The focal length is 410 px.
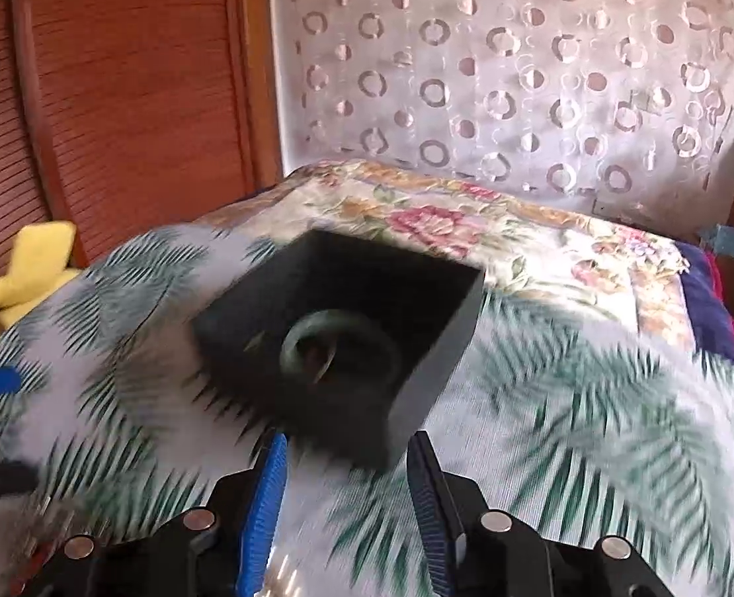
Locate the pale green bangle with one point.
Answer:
(340, 353)

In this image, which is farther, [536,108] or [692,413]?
[536,108]

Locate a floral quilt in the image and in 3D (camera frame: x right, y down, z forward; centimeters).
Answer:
(449,221), at (23.6, -22.3, 114.2)

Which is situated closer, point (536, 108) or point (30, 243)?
point (30, 243)

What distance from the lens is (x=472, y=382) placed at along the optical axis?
242 mm

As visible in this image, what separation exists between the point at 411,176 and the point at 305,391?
1305 mm

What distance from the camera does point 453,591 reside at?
0.060 metres

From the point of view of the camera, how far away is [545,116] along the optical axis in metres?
1.675

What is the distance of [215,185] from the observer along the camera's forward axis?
1.212 meters

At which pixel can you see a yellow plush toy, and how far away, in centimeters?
[12,287], 46.7 centimeters

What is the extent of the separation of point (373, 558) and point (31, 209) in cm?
97.5

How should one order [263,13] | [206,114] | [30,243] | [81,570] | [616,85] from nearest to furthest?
[81,570] < [30,243] < [206,114] < [616,85] < [263,13]

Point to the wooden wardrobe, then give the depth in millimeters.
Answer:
[52,62], 579 millimeters

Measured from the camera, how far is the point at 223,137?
3.914 feet

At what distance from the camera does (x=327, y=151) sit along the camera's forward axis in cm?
223.4

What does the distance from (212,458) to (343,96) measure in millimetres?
2178

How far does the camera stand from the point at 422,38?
1.693m

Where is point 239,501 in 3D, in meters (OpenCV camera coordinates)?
(-0.029, 0.045, 0.080)

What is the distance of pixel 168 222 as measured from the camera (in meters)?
1.071

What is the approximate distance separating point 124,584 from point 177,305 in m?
0.294

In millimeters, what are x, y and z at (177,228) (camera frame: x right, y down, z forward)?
(-231, -91, 460)
